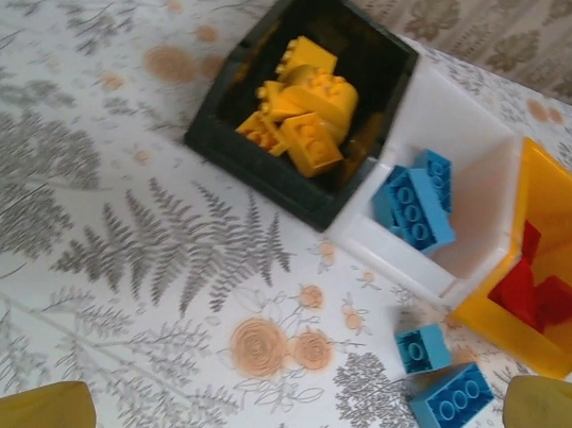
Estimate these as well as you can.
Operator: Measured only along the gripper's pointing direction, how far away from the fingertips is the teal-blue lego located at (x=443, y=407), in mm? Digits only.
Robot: 155
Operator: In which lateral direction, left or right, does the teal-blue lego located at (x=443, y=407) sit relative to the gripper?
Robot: right
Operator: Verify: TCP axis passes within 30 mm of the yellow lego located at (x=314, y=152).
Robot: yes
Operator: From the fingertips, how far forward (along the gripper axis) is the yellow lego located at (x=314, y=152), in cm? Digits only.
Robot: 27
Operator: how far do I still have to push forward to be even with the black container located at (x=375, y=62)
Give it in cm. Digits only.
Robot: 33
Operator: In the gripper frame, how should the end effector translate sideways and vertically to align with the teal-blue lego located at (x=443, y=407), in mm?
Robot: right by 112, down by 170
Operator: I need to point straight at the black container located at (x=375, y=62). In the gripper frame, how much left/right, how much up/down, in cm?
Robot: right by 7, up by 6
